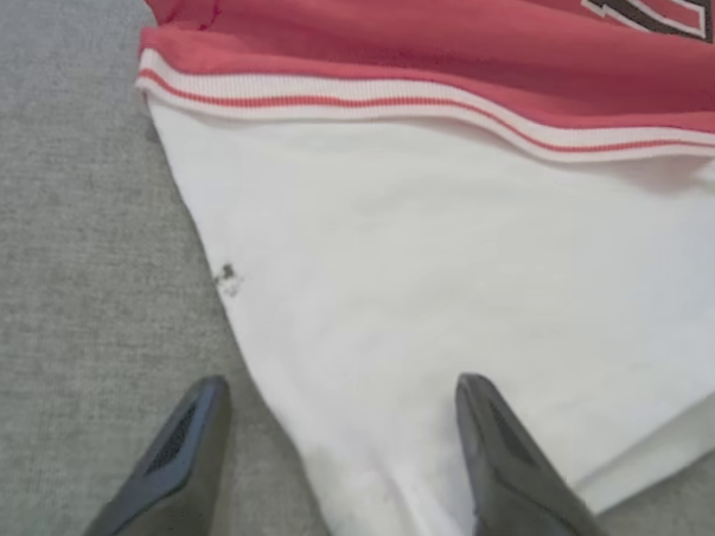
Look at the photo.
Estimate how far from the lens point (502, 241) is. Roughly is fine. Roughly 135 mm
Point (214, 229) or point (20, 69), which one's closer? Point (214, 229)
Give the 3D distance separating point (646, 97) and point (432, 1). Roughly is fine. Roughly 66 mm
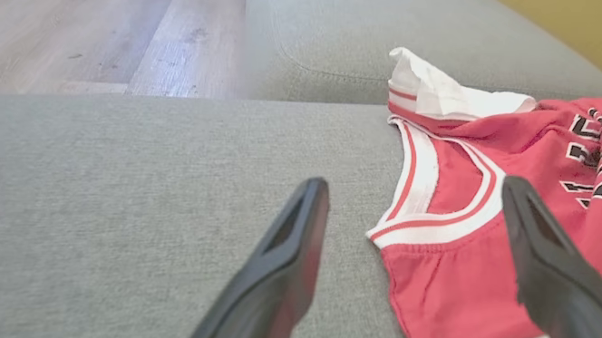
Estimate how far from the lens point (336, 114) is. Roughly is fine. Roughly 351 mm
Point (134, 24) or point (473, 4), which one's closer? Point (473, 4)
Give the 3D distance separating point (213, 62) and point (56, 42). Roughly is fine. Roughly 390 mm
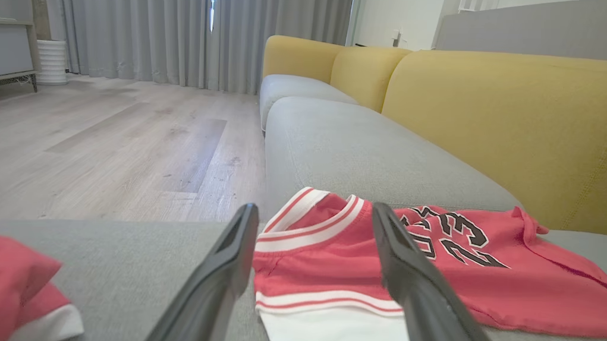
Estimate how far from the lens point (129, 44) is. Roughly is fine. Roughly 3115 mm
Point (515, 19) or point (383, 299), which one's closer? Point (383, 299)
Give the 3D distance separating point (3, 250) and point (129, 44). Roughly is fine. Roughly 3665 mm
